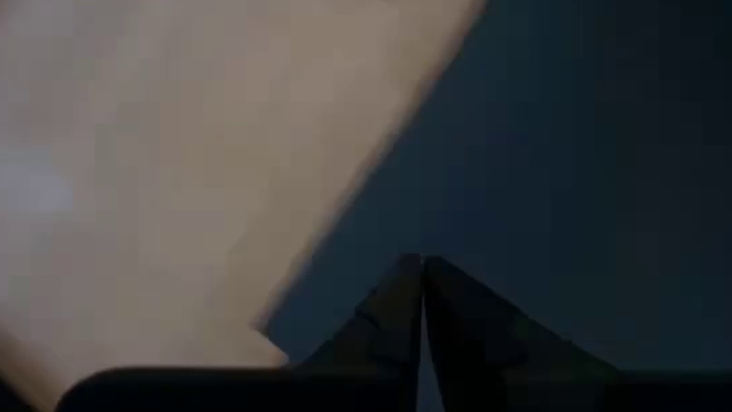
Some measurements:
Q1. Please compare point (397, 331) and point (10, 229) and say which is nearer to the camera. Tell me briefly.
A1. Point (397, 331) is the nearer one.

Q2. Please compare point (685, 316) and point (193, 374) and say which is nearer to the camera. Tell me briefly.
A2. Point (193, 374) is the nearer one.

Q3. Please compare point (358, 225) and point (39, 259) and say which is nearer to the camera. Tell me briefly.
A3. Point (358, 225) is the nearer one.

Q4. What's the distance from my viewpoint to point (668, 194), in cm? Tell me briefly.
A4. That's 16.3 centimeters.

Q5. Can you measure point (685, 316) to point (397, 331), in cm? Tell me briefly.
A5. The distance is about 15.1 centimeters.

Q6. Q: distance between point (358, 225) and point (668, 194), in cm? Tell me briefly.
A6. ~12.2 centimeters

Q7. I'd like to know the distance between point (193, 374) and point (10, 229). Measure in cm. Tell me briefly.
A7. Looks like 25.1 centimeters.

